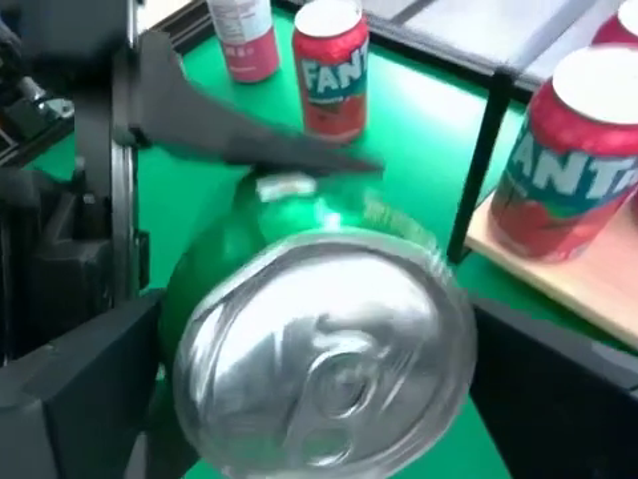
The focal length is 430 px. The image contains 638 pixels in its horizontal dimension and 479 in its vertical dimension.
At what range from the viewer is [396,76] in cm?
49.1

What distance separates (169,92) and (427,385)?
3.67 inches

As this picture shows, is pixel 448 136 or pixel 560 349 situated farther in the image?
pixel 448 136

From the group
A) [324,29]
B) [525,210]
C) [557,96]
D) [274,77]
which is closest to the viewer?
[557,96]

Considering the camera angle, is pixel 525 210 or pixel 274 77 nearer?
pixel 525 210

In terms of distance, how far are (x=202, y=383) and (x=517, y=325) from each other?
60 millimetres

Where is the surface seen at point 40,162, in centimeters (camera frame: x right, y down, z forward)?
(-32.9, -9.0, 47.5)

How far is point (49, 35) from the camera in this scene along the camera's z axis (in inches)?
3.94

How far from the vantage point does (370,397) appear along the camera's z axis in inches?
3.29

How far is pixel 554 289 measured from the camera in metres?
0.298

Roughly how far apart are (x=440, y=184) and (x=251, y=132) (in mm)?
310

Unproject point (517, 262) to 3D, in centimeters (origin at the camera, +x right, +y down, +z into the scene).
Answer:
(13.3, 1.6, 30.7)

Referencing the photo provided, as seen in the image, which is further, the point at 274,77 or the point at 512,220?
the point at 274,77

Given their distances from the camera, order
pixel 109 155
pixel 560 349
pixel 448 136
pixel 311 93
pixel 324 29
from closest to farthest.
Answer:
1. pixel 560 349
2. pixel 109 155
3. pixel 324 29
4. pixel 311 93
5. pixel 448 136

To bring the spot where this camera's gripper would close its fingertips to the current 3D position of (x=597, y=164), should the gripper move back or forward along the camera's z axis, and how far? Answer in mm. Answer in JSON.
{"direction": "forward", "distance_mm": 112}

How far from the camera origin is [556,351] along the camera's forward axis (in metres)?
0.075

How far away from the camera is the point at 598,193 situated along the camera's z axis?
237mm

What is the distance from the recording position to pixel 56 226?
4.16 inches

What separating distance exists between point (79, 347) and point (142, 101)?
6.5 centimetres

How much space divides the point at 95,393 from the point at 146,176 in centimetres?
42.0

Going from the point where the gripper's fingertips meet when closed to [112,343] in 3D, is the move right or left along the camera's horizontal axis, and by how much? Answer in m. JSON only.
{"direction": "left", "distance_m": 0.035}

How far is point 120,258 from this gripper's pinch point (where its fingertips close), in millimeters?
61

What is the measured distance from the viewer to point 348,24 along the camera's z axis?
1.145ft

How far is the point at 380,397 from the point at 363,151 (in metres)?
0.373

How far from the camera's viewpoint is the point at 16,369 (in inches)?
2.39

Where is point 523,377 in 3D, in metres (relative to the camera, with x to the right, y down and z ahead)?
(0.037, 0.025, 0.083)

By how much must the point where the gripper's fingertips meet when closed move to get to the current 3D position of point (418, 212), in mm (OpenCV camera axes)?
(87, -42, 282)
